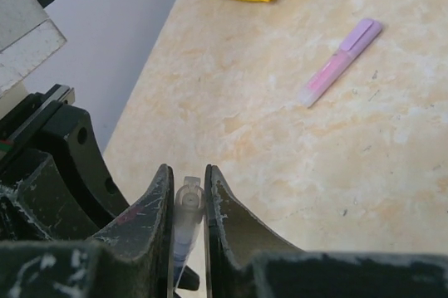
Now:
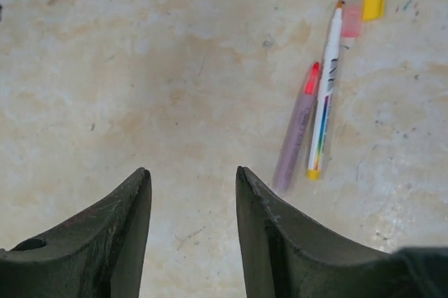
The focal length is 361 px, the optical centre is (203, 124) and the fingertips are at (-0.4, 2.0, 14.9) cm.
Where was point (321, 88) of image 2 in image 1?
out of view
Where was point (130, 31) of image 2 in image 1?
[388, 123]
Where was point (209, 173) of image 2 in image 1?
out of view
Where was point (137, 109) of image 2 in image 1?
[397, 195]
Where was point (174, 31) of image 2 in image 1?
[440, 121]
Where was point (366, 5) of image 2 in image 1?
out of view
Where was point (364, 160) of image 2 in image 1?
out of view
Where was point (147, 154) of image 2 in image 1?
[409, 245]
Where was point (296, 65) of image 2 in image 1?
out of view
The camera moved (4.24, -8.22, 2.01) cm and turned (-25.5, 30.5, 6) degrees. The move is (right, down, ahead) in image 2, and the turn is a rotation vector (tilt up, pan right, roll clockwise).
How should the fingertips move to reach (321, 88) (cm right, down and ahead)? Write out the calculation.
In image 1: out of view, so can't triangulate
Estimated depth ≈ 26.6 cm
Right of the camera = (x − centre x) × depth / focal length = (321 − 203) × 26.6 / 361 = 8.7 cm
Down from the camera = (y − centre y) × depth / focal length = (88 − 124) × 26.6 / 361 = -2.7 cm
From the fingertips = (right, down, depth) − fingertips = (8.7, -2.7, 26.6) − (-0.4, 2.0, 14.9) = (9.1, -4.7, 11.7) cm
Between the fingers? no
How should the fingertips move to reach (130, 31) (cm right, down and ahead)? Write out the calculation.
In image 1: (388, 123)
Lens distortion: small
Without the rotation = (388, 123) rotated by (25.5, -30.5, -6) degrees = (177, -53)
Disparity in y = -53 − 31 = -84 px
Pixels from centre = -53 − 124 = -177 px
Depth = (focal length × move down − pixels from centre × move ahead) / disparity = (361 × (-8.22) − (-177) × 2.01) / (-84) = (-2967.42 − (-355.77)) / (-84) = -2611.65 / (-84) = 31.1 cm
Right of the camera = (x − centre x) × depth / focal length = (130 − 203) × 31.1 / 361 = -6.3 cm
Down from the camera = (y − centre y) × depth / focal length = (31 − 124) × 31.1 / 361 = -8.0 cm
From the fingertips = (right, down, depth) − fingertips = (-6.3, -8.0, 31.1) − (-0.4, 2.0, 14.9) = (-5.9, -10.0, 16.2) cm
Between the fingers? no
